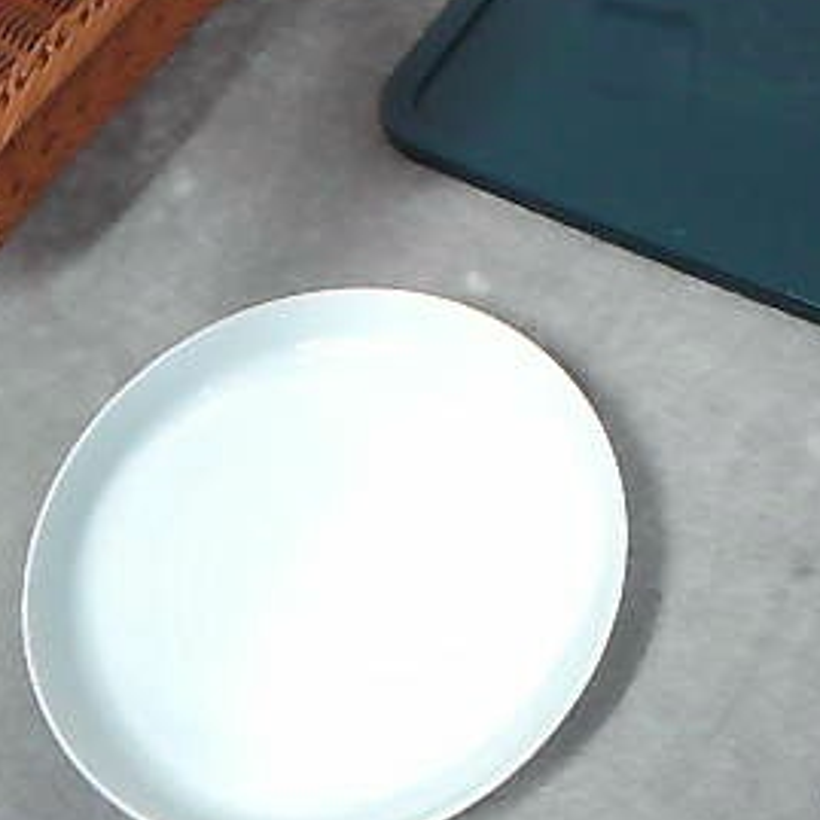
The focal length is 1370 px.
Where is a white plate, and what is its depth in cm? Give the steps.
Location: (324, 574)
Opposite edges: (105, 794), (544, 354)
Size in the image = √((544 - 105)² + (794 - 354)²) = 622 px
Physical size ≈ 18.3 cm
Depth = focal length · physical size / size in the image = 1370 · 18.3 / 622 = 40.3 cm
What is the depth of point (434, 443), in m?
0.430
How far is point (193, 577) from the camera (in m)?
0.428
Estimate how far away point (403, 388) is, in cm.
44.1
